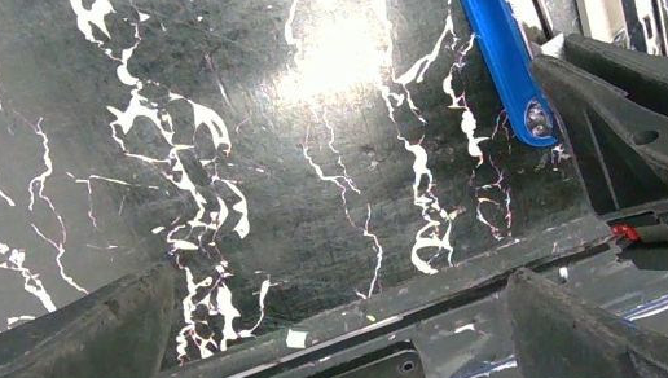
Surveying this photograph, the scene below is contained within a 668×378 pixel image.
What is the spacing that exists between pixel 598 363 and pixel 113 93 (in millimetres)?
242

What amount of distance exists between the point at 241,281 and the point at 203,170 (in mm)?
72

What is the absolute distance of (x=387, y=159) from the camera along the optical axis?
314 millimetres

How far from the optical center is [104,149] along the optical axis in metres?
0.278

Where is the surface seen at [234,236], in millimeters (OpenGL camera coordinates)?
(-55, -26, -312)

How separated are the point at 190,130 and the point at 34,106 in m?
0.071

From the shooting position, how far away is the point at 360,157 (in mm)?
310

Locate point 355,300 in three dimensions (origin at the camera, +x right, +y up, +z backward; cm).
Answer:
(1.4, -7.0, -34.8)

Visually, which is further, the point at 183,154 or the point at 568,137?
the point at 183,154

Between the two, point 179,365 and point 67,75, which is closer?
point 67,75

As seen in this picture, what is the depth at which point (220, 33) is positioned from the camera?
0.268 metres

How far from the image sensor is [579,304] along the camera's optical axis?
0.110 meters

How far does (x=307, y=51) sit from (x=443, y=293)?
0.182 metres

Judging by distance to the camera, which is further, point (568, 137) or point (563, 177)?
point (563, 177)

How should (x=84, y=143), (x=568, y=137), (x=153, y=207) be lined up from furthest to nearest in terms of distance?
(x=153, y=207) → (x=84, y=143) → (x=568, y=137)

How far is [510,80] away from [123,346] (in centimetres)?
24.7

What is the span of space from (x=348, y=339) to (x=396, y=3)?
21.1cm

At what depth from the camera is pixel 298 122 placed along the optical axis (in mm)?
294

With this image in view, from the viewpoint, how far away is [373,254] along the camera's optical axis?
1.106 ft

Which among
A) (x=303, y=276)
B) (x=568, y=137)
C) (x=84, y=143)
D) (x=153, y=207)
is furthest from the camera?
(x=303, y=276)

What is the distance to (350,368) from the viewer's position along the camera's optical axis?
0.371 m

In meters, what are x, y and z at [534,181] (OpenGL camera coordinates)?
(0.123, 0.004, -0.341)

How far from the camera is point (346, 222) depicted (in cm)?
32.4
